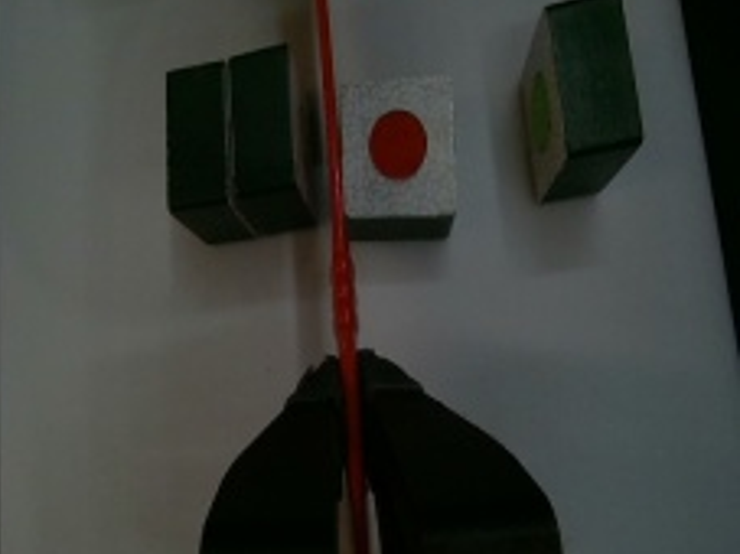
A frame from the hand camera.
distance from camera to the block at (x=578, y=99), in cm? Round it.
14
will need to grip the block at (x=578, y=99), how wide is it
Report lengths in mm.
35
